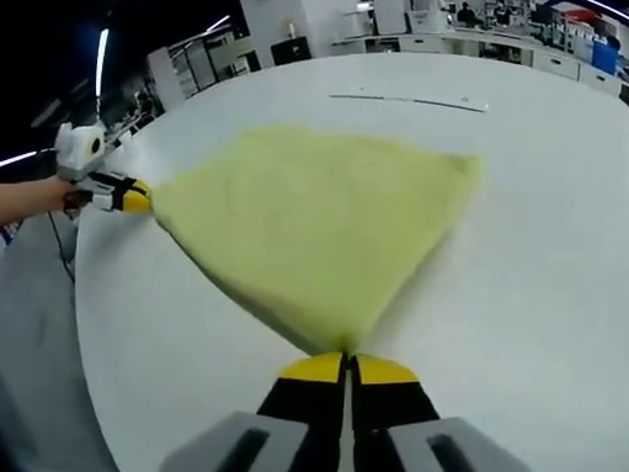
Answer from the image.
What's the depth to the point at 494,62? Measure in inches.
In this image, the depth of the point at 494,62 is roughly 21.1 inches.
Taking the point at 346,339 as the reference, how far behind it is the point at 241,234 in depth? Measure in inches.
Subtracting the depth of the point at 346,339 from that of the point at 241,234 gives 3.6 inches.
Along the viewing direction, how far away is the point at 511,258? Measure in inches.
The picture puts the point at 511,258 at a depth of 5.3 inches.
Tell me how far into the scene the point at 292,61 sits, measured from the camera. Measure in inches.
The distance from the camera to the point at 292,61 is 87.2 inches.
Need depth of the point at 169,385 from the camera. Measure in inches.
The distance between the lens and the point at 169,385 is 5.3 inches.
Tell me if the point at 250,410 is nearer to the camera than 7.3 inches.
yes
